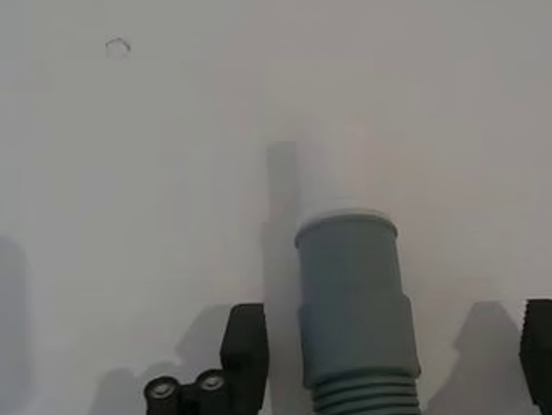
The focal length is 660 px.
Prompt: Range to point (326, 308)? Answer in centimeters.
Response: 14.5

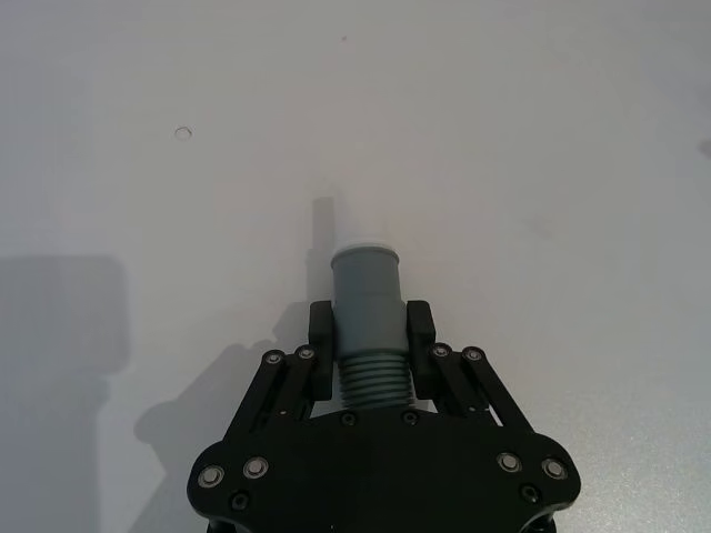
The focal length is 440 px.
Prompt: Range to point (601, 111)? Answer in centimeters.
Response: 21.7

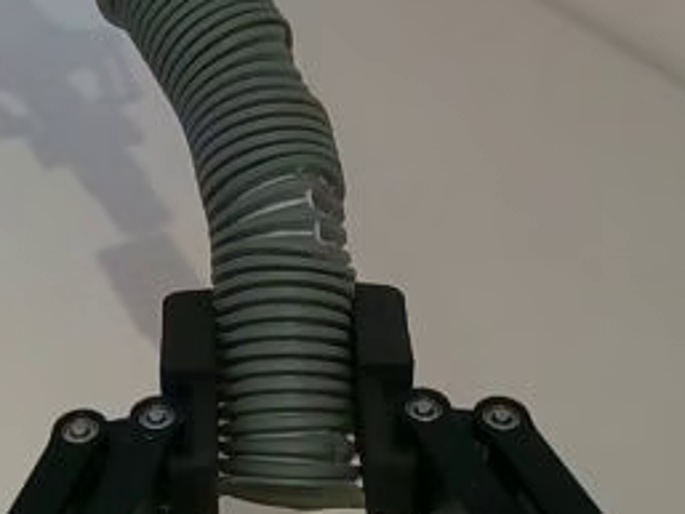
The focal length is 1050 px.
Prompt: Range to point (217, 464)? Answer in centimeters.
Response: 16.6

